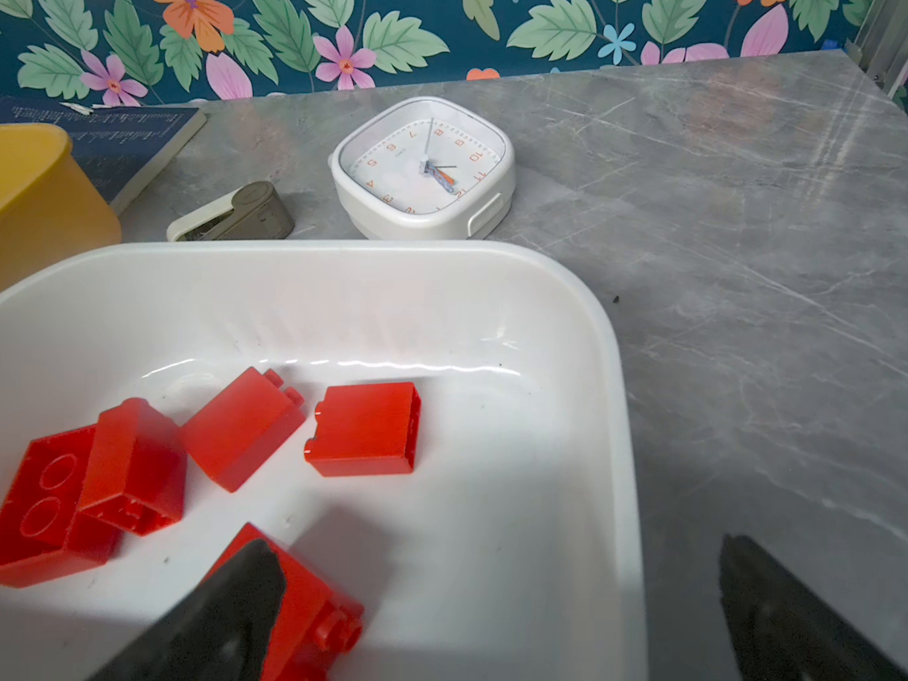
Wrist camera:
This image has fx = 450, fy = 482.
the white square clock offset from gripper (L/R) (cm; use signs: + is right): -4
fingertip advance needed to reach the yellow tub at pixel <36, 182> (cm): 17
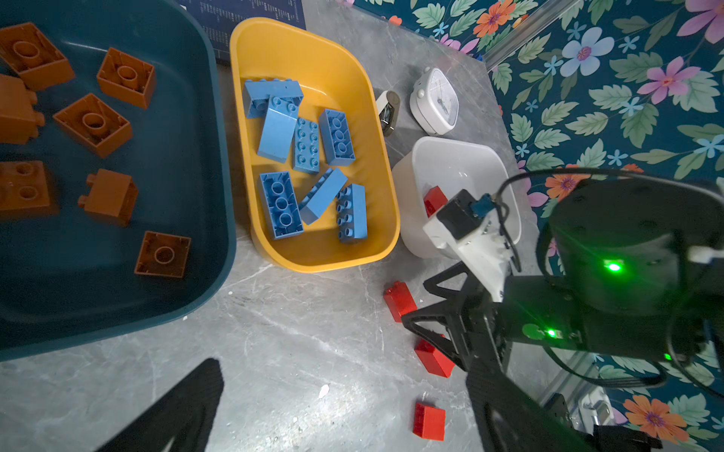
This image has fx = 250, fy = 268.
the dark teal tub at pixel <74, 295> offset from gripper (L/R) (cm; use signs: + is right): -21
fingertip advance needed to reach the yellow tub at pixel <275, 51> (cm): 27
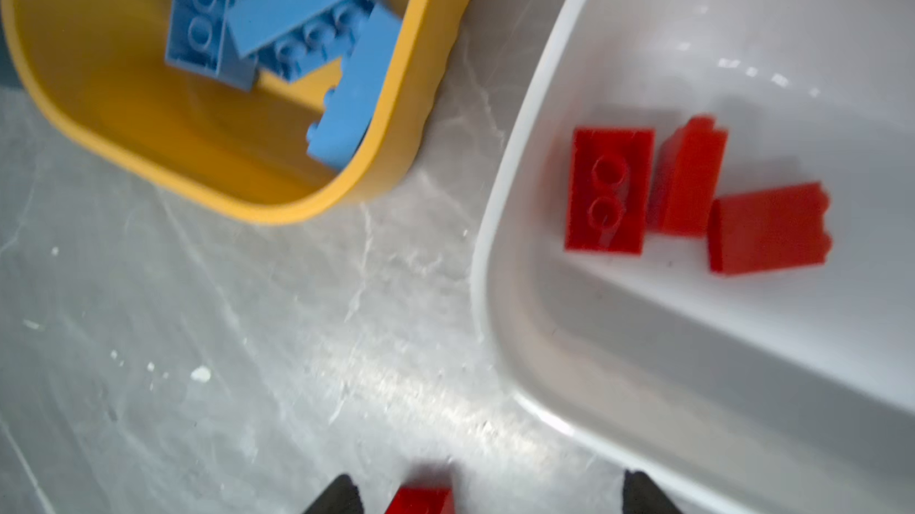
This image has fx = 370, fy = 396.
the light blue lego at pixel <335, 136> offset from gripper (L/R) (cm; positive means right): -6
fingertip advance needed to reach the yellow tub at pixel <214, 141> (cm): 15
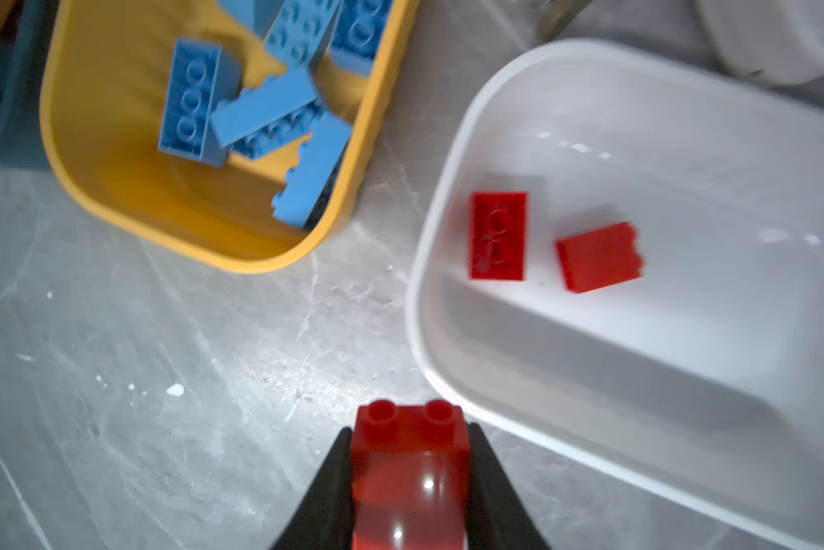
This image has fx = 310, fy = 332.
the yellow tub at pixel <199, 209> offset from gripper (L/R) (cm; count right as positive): -13
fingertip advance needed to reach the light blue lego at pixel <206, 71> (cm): 15
